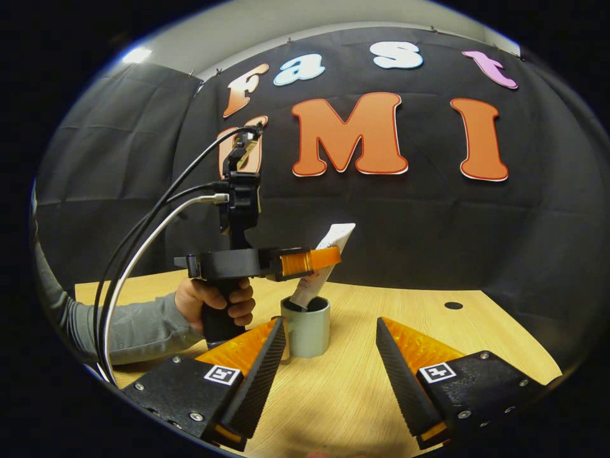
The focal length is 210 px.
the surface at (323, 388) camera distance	7 inches
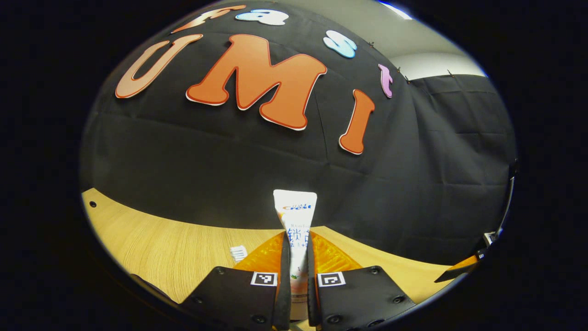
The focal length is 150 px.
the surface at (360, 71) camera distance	20 inches
